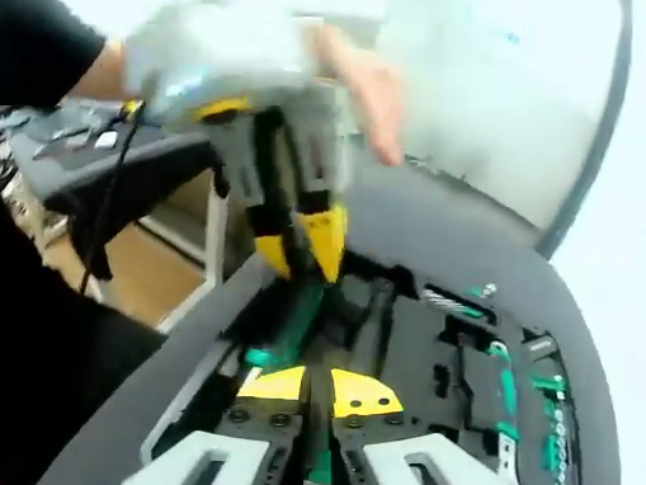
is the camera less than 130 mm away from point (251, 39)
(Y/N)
Y
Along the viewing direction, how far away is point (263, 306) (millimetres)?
183 mm
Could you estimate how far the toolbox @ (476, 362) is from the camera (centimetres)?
19.3 cm
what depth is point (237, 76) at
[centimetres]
8.1 cm
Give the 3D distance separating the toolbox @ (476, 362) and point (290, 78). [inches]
9.9 in
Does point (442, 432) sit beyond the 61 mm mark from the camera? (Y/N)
Y
